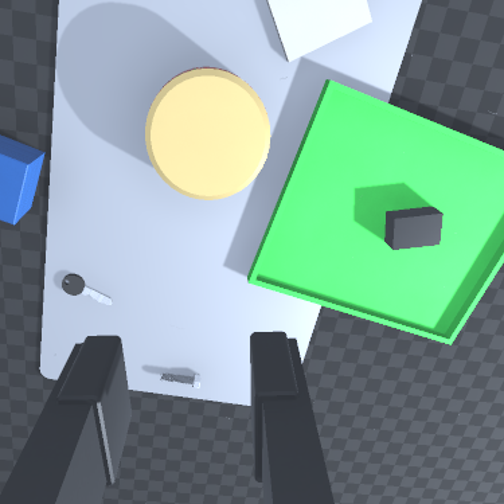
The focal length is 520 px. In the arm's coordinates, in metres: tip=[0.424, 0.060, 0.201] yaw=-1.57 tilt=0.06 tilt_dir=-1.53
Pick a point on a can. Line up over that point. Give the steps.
Can: at (207, 133)
Spot straight below the gripper: (190, 149)
Error right in the picture ≈ 0.011 m
Error up in the picture ≈ 0.010 m
Picture right, in the arm's axes = (cos(yaw), sin(yaw)) = (cos(-1.57), sin(-1.57)) = (0.001, -1.000)
Picture up, in the arm's axes = (-sin(yaw), cos(yaw)) = (1.000, 0.001)
Move = error right × picture right + error up × picture up = 0.011 × (0.001, -1.000) + 0.010 × (1.000, 0.001) = (0.010, -0.011) m
Target = tip + move = (0.424, 0.060) + (0.010, -0.011) = (0.434, 0.049) m
Length of the move = √(0.010² + (-0.011)²) = 0.015 m
Already lined up (within 0.02 m)? 0.015 < 0.02, so yes
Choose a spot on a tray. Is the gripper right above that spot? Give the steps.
Tray: at (379, 175)
Spot straight below the gripper: (190, 149)
Error right in the picture ≈ 0.143 m
Error up in the picture ≈ -0.030 m
Picture right, in the arm's axes = (cos(yaw), sin(yaw)) = (cos(-1.57), sin(-1.57)) = (0.001, -1.000)
Picture up, in the arm's axes = (-sin(yaw), cos(yaw)) = (1.000, 0.001)
Move = error right × picture right + error up × picture up = 0.143 × (0.001, -1.000) + (-0.030) × (1.000, 0.001) = (-0.030, -0.143) m
Target = tip + move = (0.424, 0.060) + (-0.030, -0.143) = (0.394, -0.083) m
Length of the move = √((-0.030)² + (-0.143)²) = 0.146 m
Lined up (within 0.02 m)? 0.146 ≥ 0.02, so no
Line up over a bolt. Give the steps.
Bolt: at (183, 379)
Spot straight below the gripper: (190, 149)
Error right in the picture ≈ -0.020 m
Error up in the picture ≈ -0.205 m
Picture right, in the arm's axes = (cos(yaw), sin(yaw)) = (cos(-1.57), sin(-1.57)) = (0.001, -1.000)
Picture up, in the arm's axes = (-sin(yaw), cos(yaw)) = (1.000, 0.001)
Move = error right × picture right + error up × picture up = -0.020 × (0.001, -1.000) + (-0.205) × (1.000, 0.001) = (-0.205, 0.020) m
Target = tip + move = (0.424, 0.060) + (-0.205, 0.020) = (0.219, 0.080) m
Length of the move = √((-0.205)² + 0.020²) = 0.206 m
Already lined up (within 0.02 m)? 0.206 ≥ 0.02, so no
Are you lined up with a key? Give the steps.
Key: at (79, 288)
Spot straight below the gripper: (190, 149)
Error right in the picture ≈ -0.099 m
Error up in the picture ≈ -0.112 m
Picture right, in the arm's axes = (cos(yaw), sin(yaw)) = (cos(-1.57), sin(-1.57)) = (0.001, -1.000)
Picture up, in the arm's axes = (-sin(yaw), cos(yaw)) = (1.000, 0.001)
Move = error right × picture right + error up × picture up = -0.099 × (0.001, -1.000) + (-0.112) × (1.000, 0.001) = (-0.112, 0.099) m
Target = tip + move = (0.424, 0.060) + (-0.112, 0.099) = (0.312, 0.159) m
Length of the move = √((-0.112)² + 0.099²) = 0.149 m
Lined up (within 0.02 m)? 0.149 ≥ 0.02, so no
